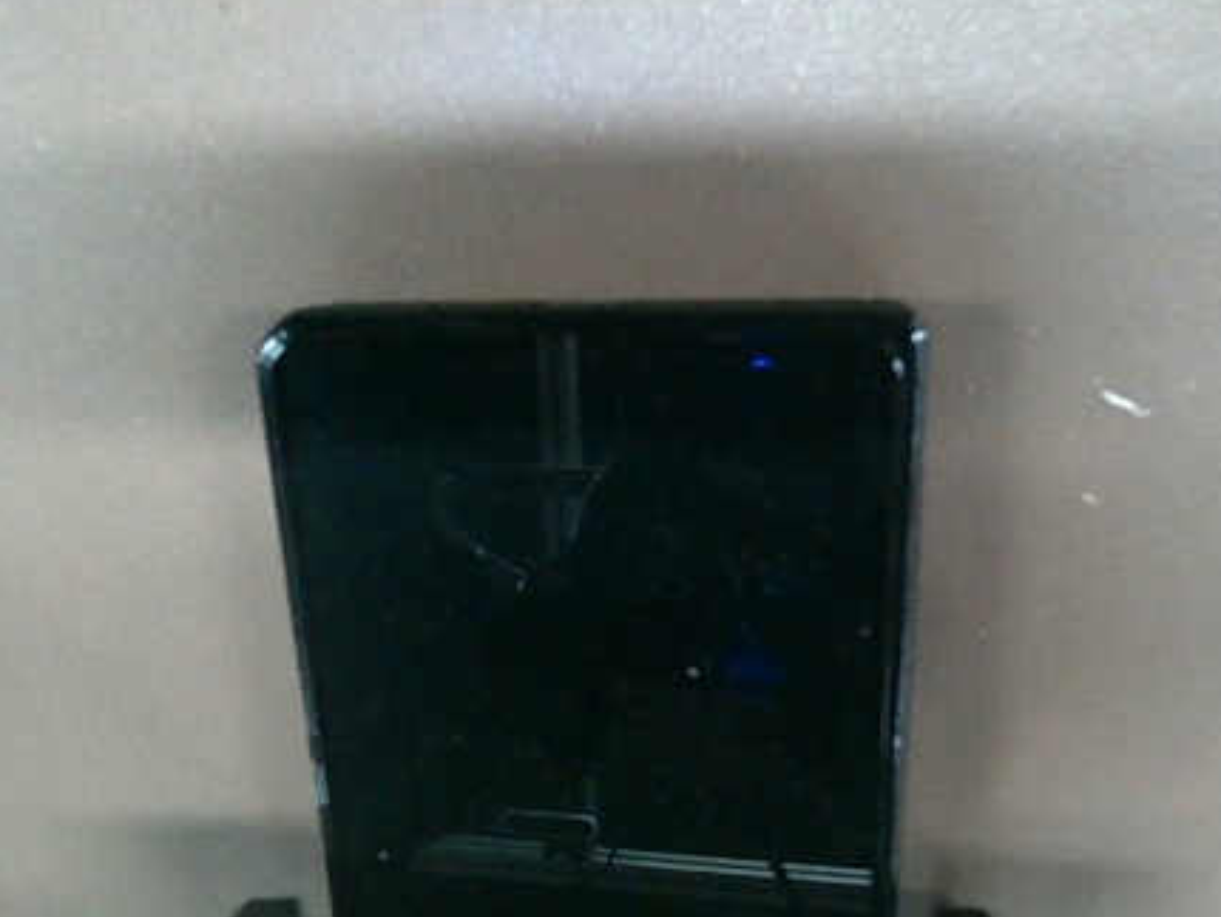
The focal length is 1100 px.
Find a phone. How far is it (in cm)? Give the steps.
Location: (597, 543)
Edges: (316, 758), (898, 758)
Size in pixels = 898 - 316 = 582 px
True size ≈ 6.8 cm
Depth = focal length * true size / size in pixels = 1100 * 6.8 / 582 = 12.9 cm
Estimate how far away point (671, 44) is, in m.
0.111
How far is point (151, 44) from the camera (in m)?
0.114
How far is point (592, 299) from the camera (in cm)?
12.0
